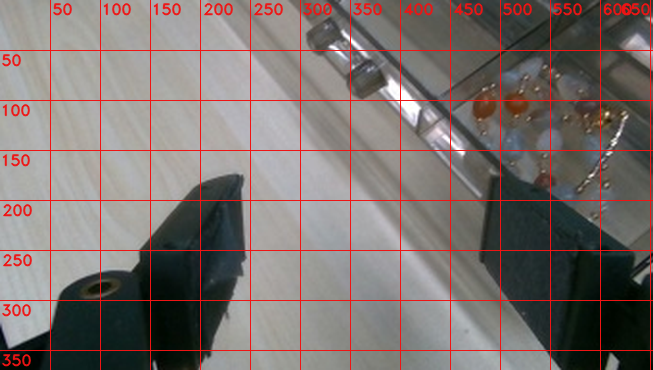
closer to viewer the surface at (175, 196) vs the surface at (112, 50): The surface at (175, 196).
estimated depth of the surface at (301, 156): 18.0 cm.
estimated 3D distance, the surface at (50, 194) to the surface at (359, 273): 13.2 cm.
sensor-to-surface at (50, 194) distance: 17.3 cm.
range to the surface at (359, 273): 15.9 cm.
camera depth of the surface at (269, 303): 15.4 cm.
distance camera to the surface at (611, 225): 16.6 cm.
